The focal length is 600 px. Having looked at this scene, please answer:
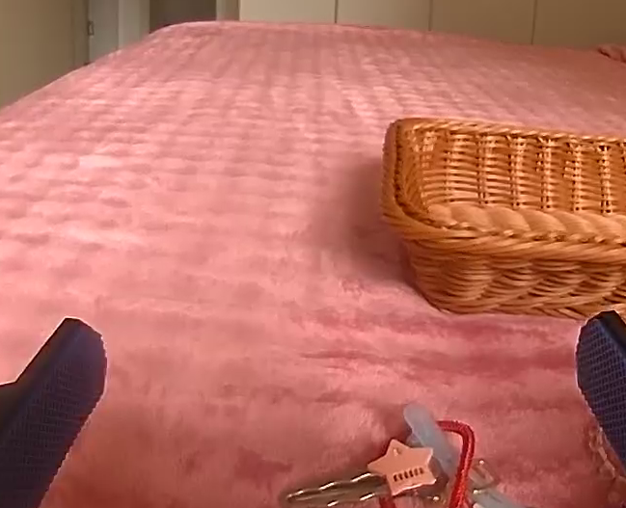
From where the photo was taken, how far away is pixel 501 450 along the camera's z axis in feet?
0.72

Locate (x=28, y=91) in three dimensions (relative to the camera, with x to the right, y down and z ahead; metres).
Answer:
(-1.265, -0.673, 2.334)

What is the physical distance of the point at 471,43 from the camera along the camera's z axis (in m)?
1.26

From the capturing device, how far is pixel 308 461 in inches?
8.45

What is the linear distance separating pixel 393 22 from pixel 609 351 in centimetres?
216.1

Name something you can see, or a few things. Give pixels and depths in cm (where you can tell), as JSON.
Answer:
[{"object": "wicker basket", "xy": [613, 228]}, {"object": "pink bed cover", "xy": [170, 215], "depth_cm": 39.5}]

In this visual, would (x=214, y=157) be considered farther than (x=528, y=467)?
Yes

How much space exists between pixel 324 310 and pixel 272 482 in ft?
0.38

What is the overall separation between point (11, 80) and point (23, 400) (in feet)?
8.24

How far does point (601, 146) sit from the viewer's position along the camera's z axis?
16.08 inches

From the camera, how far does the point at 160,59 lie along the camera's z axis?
92.3cm

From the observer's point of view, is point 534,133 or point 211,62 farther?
point 211,62

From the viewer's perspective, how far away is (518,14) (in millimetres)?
2025

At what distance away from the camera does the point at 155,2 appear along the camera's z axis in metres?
3.82

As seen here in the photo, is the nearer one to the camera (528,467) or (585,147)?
(528,467)

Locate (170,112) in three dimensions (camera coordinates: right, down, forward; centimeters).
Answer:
(-15.7, -15.1, 62.4)

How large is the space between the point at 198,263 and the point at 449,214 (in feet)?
0.57

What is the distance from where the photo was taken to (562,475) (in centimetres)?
20.5
